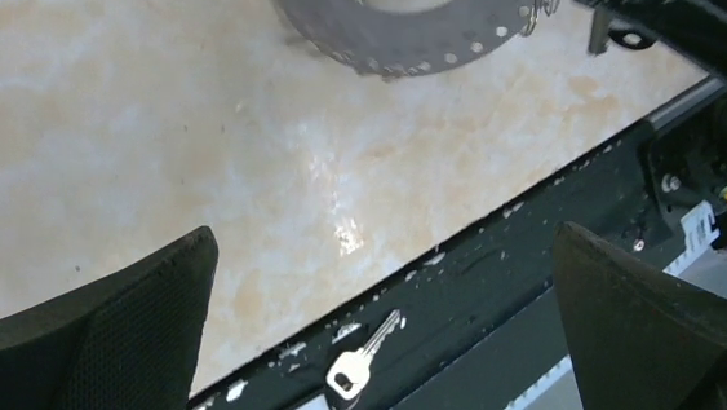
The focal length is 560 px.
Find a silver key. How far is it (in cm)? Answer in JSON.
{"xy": [348, 374], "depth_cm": 29.3}
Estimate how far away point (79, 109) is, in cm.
22.4
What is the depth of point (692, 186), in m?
0.426
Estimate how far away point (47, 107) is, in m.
0.218
